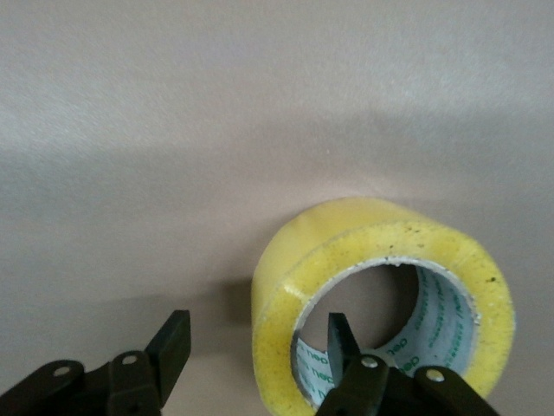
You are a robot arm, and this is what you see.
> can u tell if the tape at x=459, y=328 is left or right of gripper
right
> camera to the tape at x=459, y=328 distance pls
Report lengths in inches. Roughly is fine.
6
